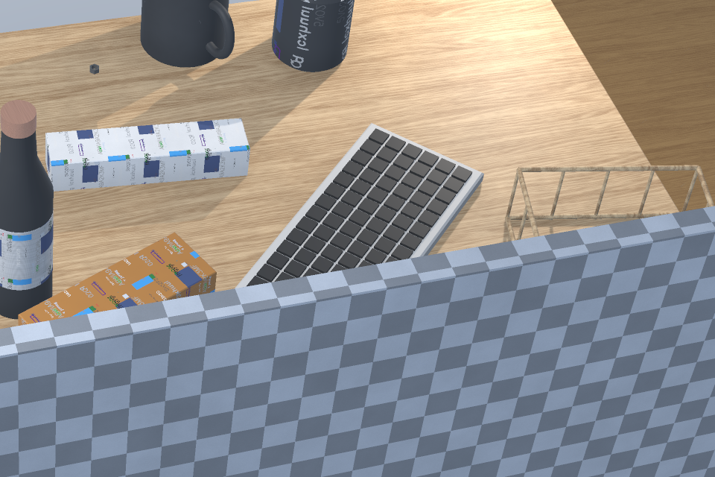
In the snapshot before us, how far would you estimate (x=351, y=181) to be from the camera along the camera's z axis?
198.3 centimetres

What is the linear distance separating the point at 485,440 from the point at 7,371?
0.37 m

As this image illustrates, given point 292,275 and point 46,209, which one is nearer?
point 46,209

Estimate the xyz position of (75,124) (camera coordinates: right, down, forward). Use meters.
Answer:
(-0.285, -0.115, 2.018)

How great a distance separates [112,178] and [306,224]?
196 mm

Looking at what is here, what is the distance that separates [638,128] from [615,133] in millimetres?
1167

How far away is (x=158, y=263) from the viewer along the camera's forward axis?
177.7 centimetres

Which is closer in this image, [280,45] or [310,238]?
[310,238]

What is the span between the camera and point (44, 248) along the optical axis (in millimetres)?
1781

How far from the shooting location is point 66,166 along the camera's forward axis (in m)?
1.93

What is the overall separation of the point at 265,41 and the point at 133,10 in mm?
380

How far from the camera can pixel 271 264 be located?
6.216 feet

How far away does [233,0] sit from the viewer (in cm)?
251.2

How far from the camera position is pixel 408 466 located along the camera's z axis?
4.494 feet

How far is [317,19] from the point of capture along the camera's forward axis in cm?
205.6

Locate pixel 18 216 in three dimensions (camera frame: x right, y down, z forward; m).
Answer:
(-0.295, -0.019, 1.735)

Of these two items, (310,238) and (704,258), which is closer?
(704,258)
